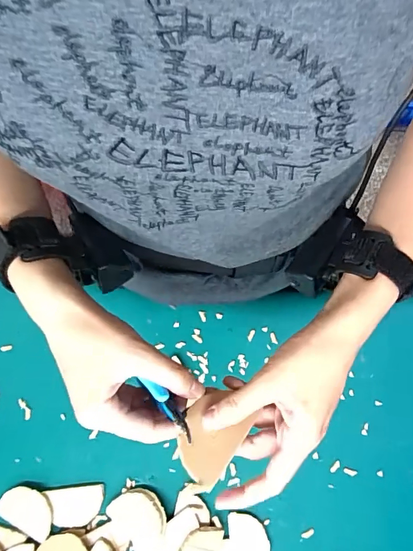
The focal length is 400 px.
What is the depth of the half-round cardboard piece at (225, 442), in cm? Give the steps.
Edge pixels: (230, 392), (184, 469)
Real size: about 6.2 cm
Size in pixels = sqrt((230 - 184)^2 + (469 - 392)^2) = 90 px
Depth = focal length * real size / size in pixels = 400 * 6.2 / 90 = 27.6 cm
